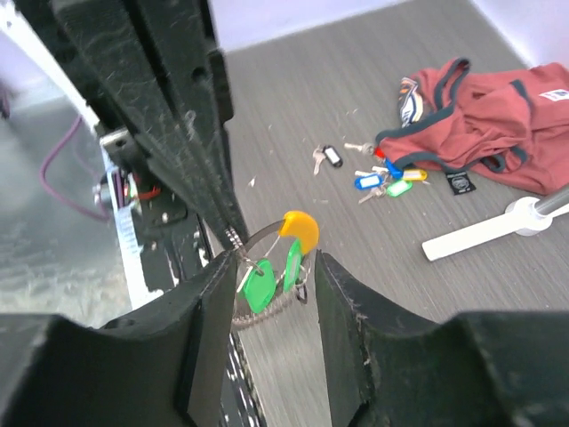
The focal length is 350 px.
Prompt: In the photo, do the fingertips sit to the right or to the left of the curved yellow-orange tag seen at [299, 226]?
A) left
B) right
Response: A

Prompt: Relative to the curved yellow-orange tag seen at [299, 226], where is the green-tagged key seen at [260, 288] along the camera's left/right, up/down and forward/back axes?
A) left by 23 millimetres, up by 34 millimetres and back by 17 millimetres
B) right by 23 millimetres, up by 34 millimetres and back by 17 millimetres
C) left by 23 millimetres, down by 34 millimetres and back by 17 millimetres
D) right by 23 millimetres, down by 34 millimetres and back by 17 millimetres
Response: C

